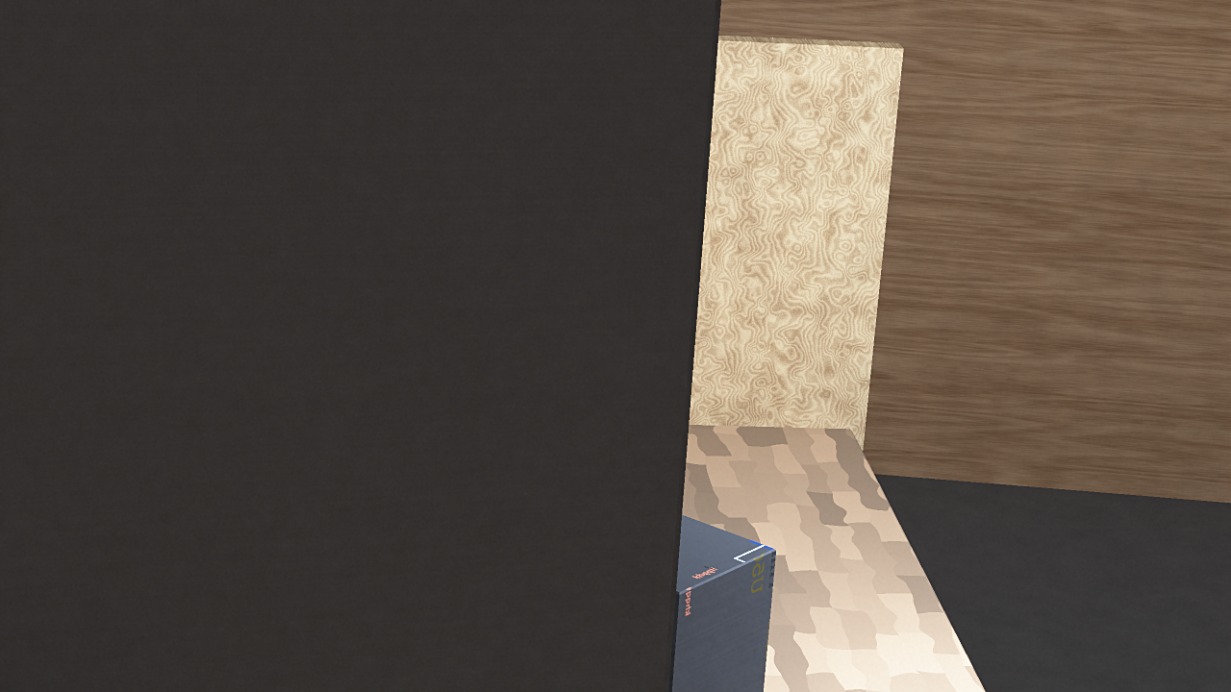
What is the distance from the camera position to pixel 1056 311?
159.25 inches

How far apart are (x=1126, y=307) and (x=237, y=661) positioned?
331.8 cm

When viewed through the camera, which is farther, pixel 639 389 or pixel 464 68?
pixel 639 389

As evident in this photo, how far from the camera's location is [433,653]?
897mm

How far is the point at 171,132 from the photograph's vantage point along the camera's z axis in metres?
0.80

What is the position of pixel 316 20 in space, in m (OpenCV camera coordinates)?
(-0.100, -0.109, 0.807)

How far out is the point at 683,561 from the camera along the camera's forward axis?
110.1cm

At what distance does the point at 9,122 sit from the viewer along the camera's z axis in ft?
2.58

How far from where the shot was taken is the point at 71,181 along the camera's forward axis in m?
0.80

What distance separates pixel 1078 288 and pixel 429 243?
3295mm

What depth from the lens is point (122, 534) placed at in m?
0.84

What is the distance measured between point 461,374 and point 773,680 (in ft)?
2.15

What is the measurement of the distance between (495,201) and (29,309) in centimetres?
16.4

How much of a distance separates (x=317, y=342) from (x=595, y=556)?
140 millimetres

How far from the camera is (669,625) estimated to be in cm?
92.8

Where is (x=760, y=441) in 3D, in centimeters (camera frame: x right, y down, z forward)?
(11.2, 7.4, 186.3)

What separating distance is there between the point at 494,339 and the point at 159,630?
15.9 cm

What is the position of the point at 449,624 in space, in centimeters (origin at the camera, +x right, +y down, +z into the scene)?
(-6.2, 10.3, 89.5)

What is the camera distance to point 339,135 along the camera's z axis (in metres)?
0.82
